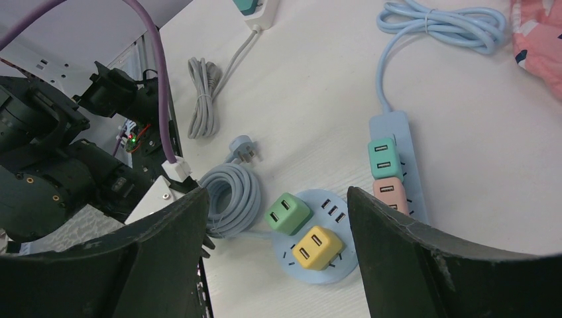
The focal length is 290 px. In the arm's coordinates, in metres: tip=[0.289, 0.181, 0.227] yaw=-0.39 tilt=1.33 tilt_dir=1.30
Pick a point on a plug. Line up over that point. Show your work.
Plug: pixel (319, 248)
Spot straight below the gripper: (362, 243)
Gap right in the picture ≈ -0.027 m
Gap up in the picture ≈ -0.012 m
Picture right, in the arm's axes = (cos(yaw), sin(yaw)) = (cos(-0.39), sin(-0.39)) = (0.925, -0.380)
Picture up, in the arm's axes = (-sin(yaw), cos(yaw)) = (0.380, 0.925)
Move = gap right · picture right + gap up · picture up = -0.027 · (0.925, -0.380) + (-0.012) · (0.380, 0.925) = (-0.030, -0.001) m
Goal = tip + move = (0.289, 0.181) + (-0.030, -0.001) = (0.259, 0.180) m
Length of the move = √((-0.030)² + (-0.001)²) = 0.030 m
Lined up before the move (within 0.02 m)? 0.030 ≥ 0.02, so no
